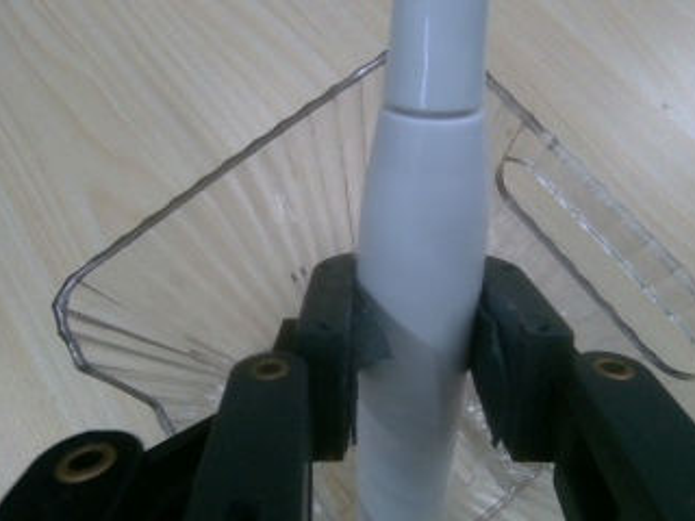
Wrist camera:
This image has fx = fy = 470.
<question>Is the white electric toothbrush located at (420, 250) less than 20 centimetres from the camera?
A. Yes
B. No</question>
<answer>A</answer>
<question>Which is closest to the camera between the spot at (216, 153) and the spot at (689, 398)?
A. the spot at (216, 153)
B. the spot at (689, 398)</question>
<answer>B</answer>
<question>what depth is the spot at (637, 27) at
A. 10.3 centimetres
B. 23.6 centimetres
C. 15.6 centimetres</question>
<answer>B</answer>
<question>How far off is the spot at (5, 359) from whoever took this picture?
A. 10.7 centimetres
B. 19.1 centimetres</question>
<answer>B</answer>
